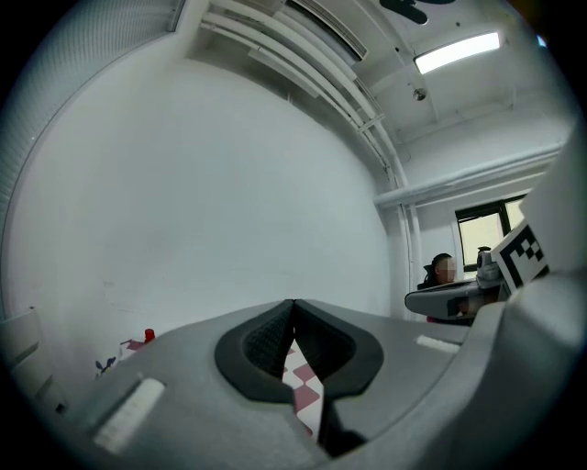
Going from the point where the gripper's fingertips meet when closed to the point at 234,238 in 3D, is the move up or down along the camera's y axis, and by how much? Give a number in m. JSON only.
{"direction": "up", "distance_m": 0.036}

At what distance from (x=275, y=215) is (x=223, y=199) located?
28.8 cm

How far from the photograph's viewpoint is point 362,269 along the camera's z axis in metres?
1.293

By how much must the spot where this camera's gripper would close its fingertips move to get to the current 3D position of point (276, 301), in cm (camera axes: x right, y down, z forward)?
(-9.3, 29.8, 57.0)

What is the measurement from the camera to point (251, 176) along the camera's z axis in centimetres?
70.8

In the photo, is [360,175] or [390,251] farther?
[390,251]

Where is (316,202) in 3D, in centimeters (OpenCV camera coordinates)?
(17.8, -23.7, 100.1)

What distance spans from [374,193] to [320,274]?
5.651 ft

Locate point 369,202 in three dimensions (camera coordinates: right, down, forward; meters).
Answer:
(1.014, -0.426, 1.682)

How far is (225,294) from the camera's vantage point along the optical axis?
54.0 centimetres

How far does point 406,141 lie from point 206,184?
285.9cm

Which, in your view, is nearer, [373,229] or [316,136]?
[316,136]

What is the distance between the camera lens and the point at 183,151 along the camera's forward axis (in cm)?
50.0

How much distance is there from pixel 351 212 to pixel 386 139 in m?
1.245

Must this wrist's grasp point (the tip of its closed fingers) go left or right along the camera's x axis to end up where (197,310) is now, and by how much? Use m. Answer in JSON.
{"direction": "left", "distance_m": 0.395}

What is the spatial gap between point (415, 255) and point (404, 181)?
101.9cm

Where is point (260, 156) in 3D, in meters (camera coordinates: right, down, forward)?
(-0.197, -0.470, 0.761)

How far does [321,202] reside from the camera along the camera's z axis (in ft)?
3.394

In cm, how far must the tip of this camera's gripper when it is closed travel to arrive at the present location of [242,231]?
58.6

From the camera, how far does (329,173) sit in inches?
46.82

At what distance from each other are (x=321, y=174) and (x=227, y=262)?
38.53 inches

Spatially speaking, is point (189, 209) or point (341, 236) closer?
point (189, 209)

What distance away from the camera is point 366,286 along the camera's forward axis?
1.300m

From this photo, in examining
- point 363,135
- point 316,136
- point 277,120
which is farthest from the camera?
point 363,135

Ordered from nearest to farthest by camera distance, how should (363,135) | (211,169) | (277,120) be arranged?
(211,169) → (277,120) → (363,135)

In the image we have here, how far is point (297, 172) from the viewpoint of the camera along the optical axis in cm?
93.2

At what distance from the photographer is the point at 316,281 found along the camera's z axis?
879mm
